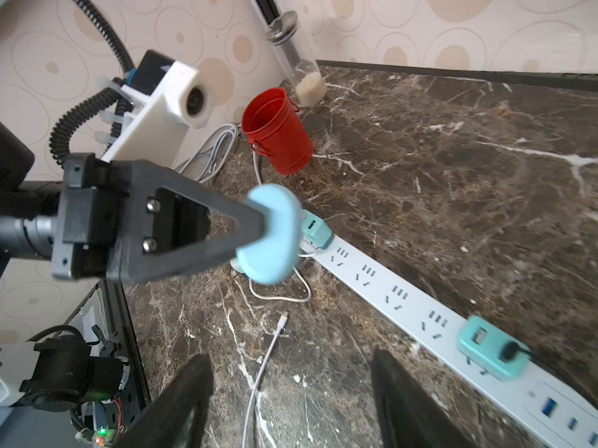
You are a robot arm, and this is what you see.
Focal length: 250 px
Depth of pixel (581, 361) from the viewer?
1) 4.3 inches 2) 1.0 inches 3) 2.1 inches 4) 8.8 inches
4) 8.8 inches
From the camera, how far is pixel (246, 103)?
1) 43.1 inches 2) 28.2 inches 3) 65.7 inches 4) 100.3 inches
2) 28.2 inches
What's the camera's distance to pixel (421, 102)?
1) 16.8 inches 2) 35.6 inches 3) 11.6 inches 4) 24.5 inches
1) 16.8 inches
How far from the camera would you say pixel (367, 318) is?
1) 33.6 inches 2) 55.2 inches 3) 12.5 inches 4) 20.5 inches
3) 12.5 inches
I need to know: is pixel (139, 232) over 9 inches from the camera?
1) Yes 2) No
2) No
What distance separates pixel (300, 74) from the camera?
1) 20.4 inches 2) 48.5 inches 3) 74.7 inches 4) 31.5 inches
1) 20.4 inches
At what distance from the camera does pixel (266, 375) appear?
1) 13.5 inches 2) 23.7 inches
1) 13.5 inches
